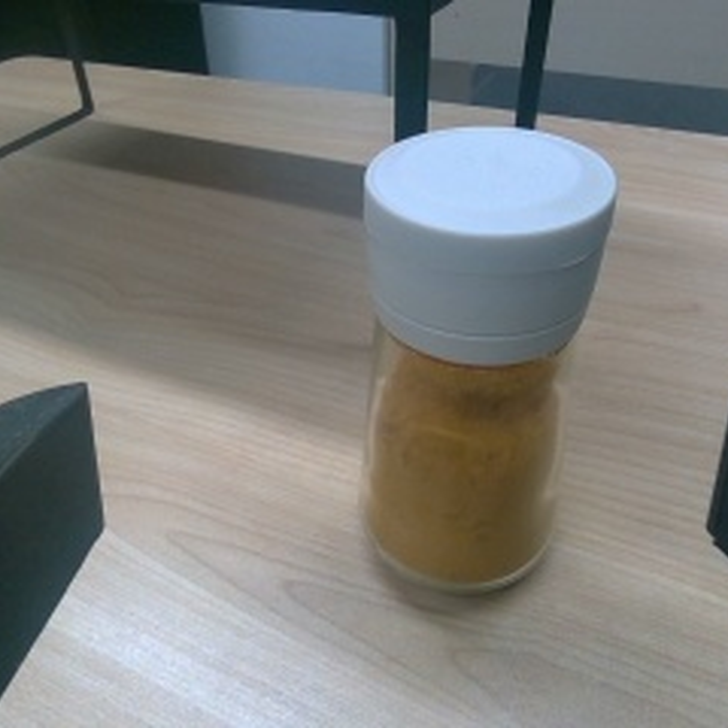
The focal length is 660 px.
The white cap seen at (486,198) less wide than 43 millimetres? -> No
